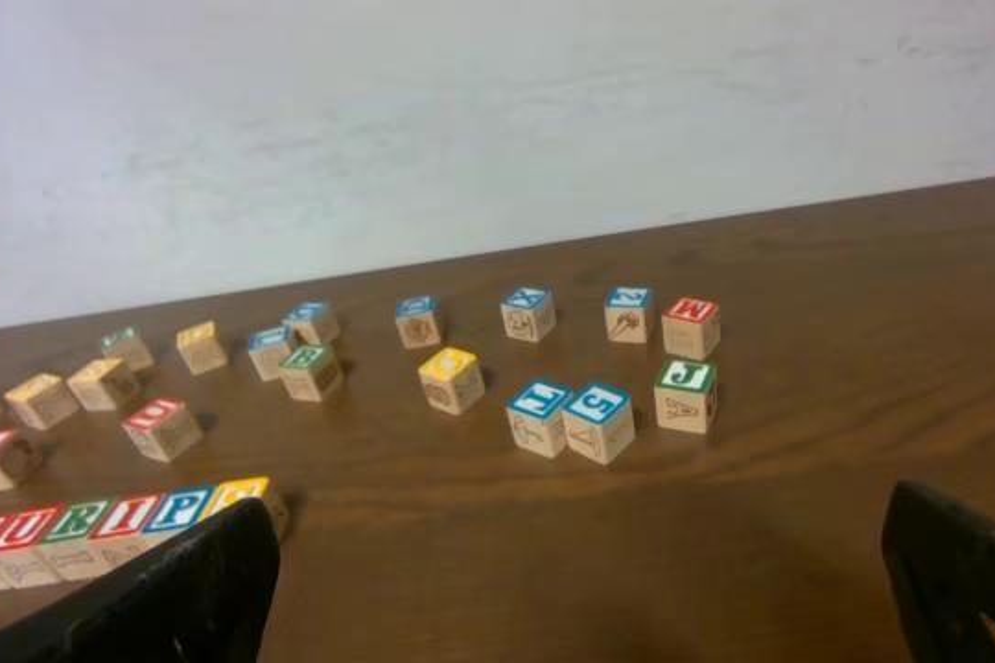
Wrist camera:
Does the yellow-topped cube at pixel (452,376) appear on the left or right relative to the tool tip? My answer: left.
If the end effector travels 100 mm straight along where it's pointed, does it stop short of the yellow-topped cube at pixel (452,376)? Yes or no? yes
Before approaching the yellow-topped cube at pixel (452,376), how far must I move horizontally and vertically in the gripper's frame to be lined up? Shift 75 mm to the left and 117 mm down.
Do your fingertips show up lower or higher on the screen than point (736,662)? The fingertips are higher in the picture.
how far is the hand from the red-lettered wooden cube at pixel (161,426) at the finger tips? That's about 403 mm.
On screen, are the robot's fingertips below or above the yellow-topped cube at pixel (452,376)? The robot's fingertips appear below the yellow-topped cube at pixel (452,376) in the 2D image.
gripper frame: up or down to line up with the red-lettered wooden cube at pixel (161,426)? Shift down.
